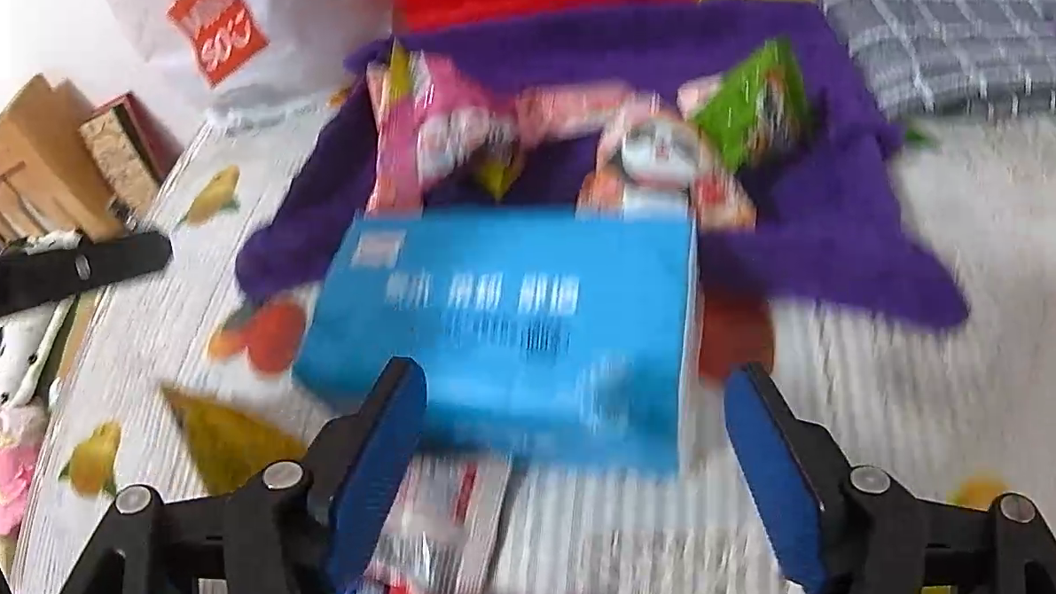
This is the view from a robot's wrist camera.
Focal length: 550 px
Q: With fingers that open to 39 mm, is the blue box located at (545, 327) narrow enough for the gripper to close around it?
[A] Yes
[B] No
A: B
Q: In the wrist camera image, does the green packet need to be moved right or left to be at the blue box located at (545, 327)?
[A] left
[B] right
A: A
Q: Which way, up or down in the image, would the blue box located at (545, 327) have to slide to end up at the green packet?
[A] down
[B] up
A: B
